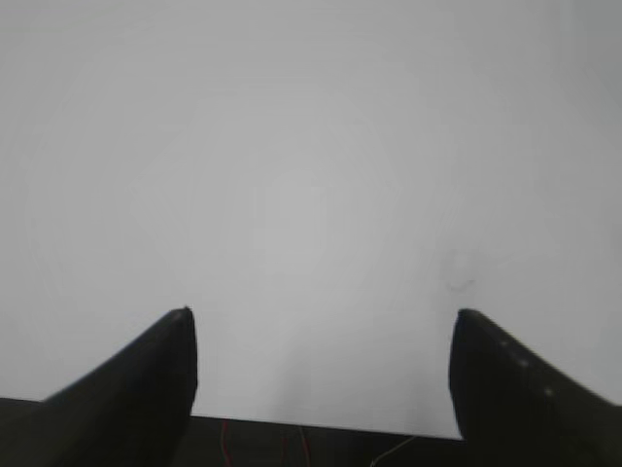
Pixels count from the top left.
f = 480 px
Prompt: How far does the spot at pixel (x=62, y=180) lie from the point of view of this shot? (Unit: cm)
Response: approx. 30.0 cm

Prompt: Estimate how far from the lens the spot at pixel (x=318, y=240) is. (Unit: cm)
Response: approx. 28.8 cm

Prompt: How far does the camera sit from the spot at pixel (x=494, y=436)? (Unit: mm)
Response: approx. 92 mm

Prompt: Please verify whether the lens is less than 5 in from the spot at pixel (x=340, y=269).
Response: no

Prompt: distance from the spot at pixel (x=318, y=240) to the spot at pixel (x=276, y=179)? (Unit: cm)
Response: approx. 4.7 cm

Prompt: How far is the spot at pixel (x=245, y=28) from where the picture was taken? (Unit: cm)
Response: approx. 32.7 cm

